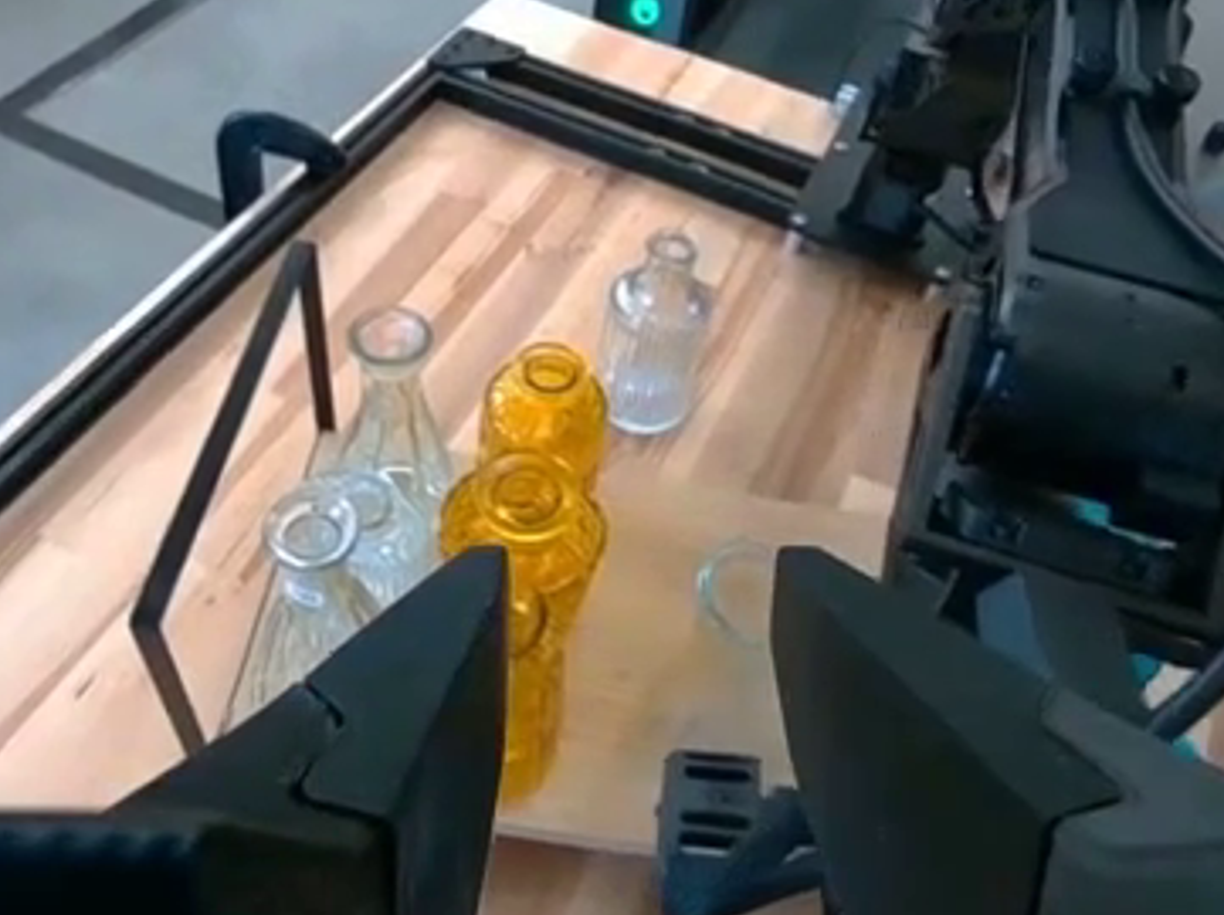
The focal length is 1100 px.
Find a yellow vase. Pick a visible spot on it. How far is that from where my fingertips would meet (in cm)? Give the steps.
Where the fingertips would meet: pixel (658, 597), depth ≈ 11.0 cm
Yellow vase: pixel (544, 408), depth ≈ 50.9 cm
Forward = object depth - fingertip depth = 50.9 - 11.0 = 39.9 cm
Right of the fingertips ≈ -1.6 cm
Down from the fingertips ≈ -1.8 cm
Straight-line distance = sqrt(forward^2 + right^2 + down^2) = sqrt(39.9^2 + (-1.6)^2 + (-1.8)^2) = 40.0 cm
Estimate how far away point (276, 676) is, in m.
0.51
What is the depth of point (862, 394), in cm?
72.7
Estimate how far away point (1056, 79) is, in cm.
35.0
